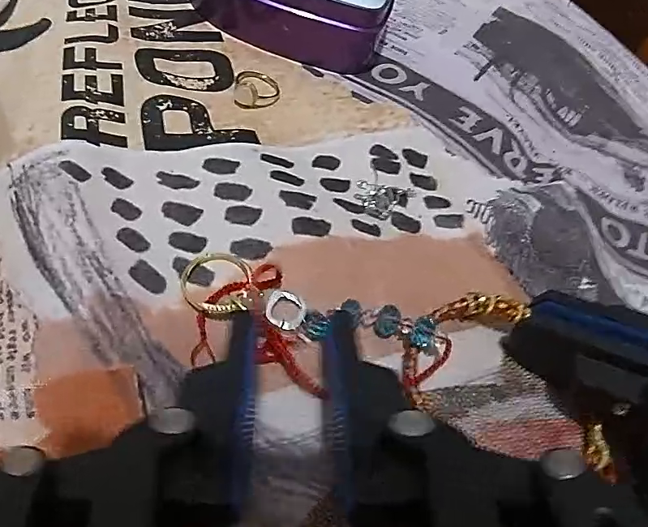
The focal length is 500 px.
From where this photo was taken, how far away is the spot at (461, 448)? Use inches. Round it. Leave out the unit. 3
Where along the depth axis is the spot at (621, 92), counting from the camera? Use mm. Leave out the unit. 252
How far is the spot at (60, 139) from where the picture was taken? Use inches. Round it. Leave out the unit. 5
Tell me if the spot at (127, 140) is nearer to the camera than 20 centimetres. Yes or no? yes
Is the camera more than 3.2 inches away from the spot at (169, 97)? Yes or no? yes
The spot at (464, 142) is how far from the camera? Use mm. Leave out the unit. 193
